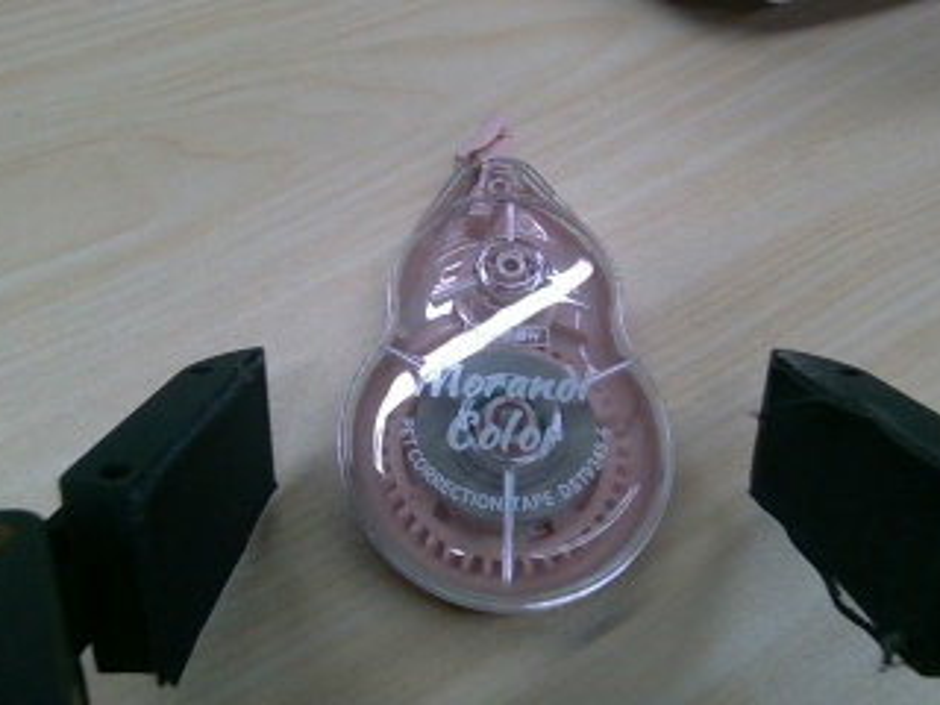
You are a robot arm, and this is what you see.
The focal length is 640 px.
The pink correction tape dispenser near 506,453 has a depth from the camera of 4 inches.
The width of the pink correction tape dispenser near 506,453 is 2 inches.
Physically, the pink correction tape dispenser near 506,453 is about 3 inches in length.
